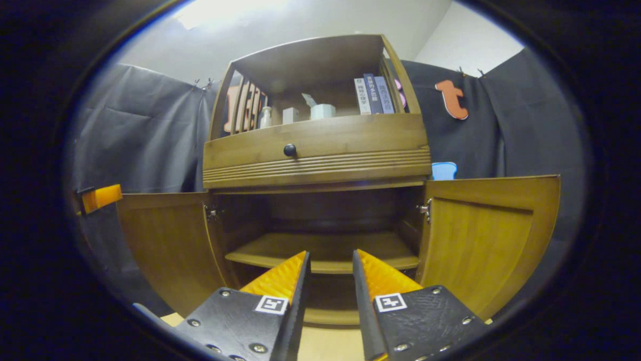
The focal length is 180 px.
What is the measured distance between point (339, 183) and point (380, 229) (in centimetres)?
47.6

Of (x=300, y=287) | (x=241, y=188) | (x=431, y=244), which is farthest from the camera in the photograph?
(x=241, y=188)

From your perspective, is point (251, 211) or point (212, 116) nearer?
point (212, 116)

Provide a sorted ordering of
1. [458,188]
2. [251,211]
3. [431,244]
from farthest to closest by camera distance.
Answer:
[251,211] → [431,244] → [458,188]

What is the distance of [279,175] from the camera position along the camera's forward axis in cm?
38.1

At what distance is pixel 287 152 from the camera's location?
361mm

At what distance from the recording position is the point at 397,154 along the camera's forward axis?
33.4 cm

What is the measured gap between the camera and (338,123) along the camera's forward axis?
0.36m

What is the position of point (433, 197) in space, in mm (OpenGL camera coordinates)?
(230, -40, -297)

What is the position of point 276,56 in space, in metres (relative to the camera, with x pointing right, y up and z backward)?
(-0.202, 0.604, -0.545)

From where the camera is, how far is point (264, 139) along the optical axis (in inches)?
15.44

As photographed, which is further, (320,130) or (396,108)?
(396,108)

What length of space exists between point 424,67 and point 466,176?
922mm

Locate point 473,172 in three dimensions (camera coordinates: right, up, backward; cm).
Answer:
(79.1, 4.6, -63.7)

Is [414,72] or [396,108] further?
[414,72]

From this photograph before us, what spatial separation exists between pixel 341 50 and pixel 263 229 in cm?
95.2

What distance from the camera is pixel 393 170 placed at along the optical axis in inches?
13.16

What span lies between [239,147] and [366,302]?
442mm

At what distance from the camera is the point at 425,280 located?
27.6 cm

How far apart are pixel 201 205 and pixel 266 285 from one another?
0.42 m

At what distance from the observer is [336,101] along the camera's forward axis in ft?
2.45

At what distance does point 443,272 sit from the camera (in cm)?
21.0

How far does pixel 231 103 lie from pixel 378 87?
909 mm
